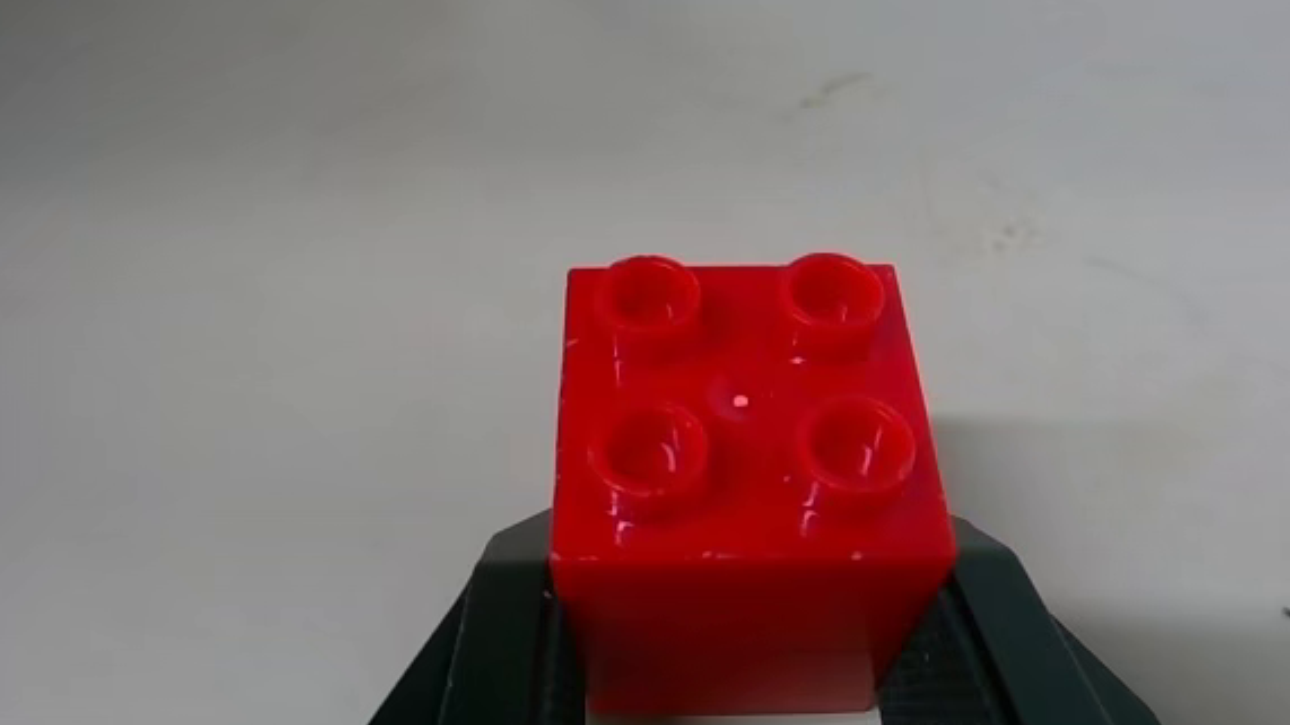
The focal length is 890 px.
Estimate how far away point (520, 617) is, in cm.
7.0
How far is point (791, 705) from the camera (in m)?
0.087
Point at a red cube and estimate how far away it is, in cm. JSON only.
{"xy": [751, 556], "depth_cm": 6.9}
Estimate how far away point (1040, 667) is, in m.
0.065
